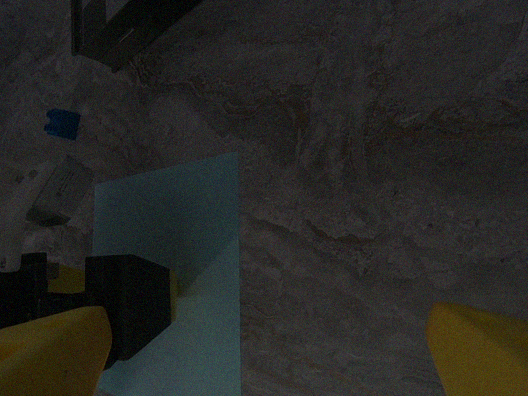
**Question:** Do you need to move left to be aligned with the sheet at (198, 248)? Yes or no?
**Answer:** Yes

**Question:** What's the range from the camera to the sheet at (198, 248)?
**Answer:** Roughly 239 millimeters

